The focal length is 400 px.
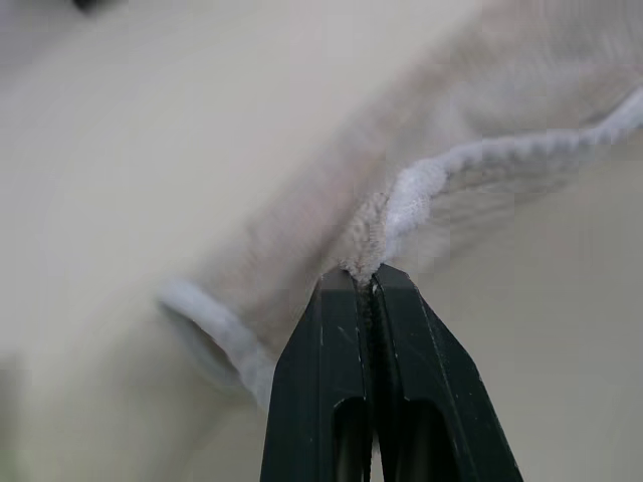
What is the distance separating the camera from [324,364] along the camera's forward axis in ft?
0.205

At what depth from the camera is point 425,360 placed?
2.48 inches

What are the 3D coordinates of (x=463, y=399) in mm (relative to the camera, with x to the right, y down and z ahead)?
(21, 23, 59)

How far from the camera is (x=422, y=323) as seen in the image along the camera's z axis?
0.226 ft

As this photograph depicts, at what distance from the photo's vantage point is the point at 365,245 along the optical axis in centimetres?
9.3

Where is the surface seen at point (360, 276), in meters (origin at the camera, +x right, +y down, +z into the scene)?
(0.008, 0.007, 0.085)

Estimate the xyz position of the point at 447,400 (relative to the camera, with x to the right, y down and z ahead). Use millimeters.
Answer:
(19, 23, 58)

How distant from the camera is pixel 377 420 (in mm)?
68

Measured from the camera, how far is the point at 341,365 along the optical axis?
0.204 feet

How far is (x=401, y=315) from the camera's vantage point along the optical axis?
70mm

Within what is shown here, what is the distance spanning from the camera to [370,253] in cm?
9.0

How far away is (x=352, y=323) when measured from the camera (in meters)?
0.069
